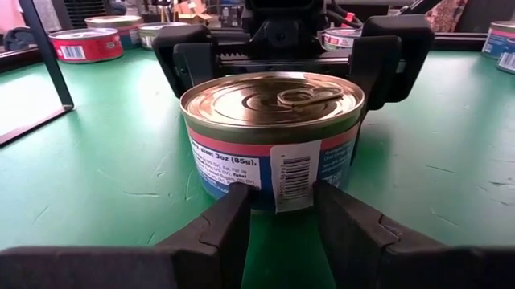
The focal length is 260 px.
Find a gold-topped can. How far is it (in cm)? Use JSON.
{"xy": [272, 120], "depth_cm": 10.1}
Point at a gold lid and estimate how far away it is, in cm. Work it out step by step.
Pixel: (261, 99)
Edges: (181, 99), (363, 99)
Apparent span = 363 - 181 = 182 px
True span ≈ 8.2 cm
Depth = focal length × true span / apparent span = 260 × 8.2 / 182 = 11.7 cm
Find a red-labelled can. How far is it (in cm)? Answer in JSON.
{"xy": [86, 45], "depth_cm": 39.6}
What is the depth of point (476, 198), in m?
0.140
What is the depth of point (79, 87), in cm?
30.2
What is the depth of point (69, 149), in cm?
18.6
